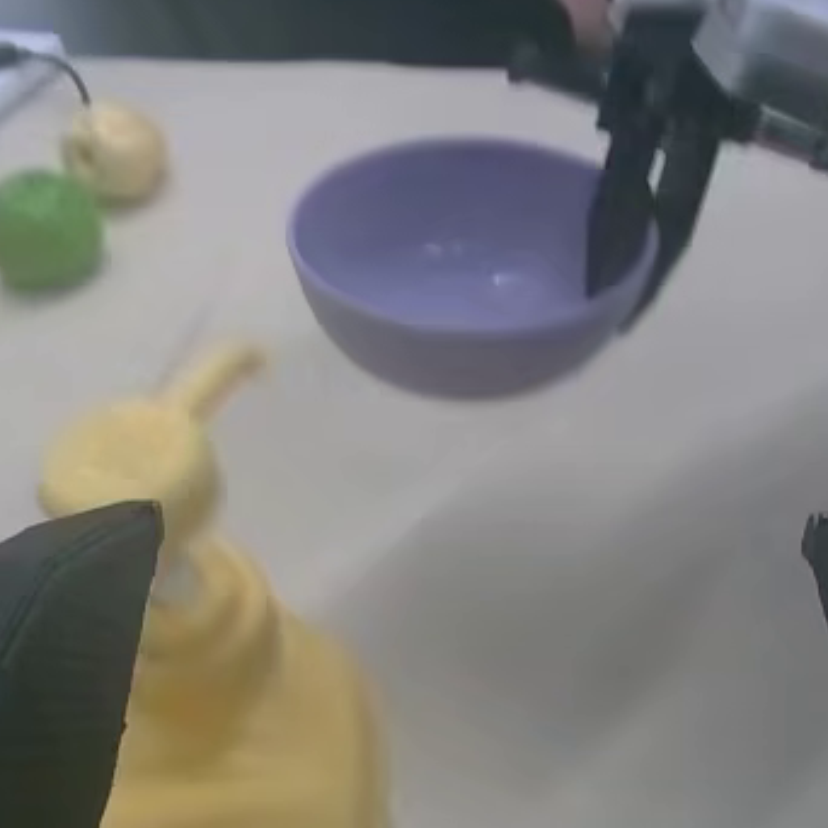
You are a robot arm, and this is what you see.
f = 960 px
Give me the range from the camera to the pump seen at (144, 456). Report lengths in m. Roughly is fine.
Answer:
Approx. 0.15 m.
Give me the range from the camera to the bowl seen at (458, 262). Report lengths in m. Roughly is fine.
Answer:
Approx. 0.36 m.
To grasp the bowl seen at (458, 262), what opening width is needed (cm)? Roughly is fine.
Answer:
Approx. 12 cm.
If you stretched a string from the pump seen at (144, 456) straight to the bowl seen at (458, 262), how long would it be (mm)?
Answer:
Approx. 229 mm.
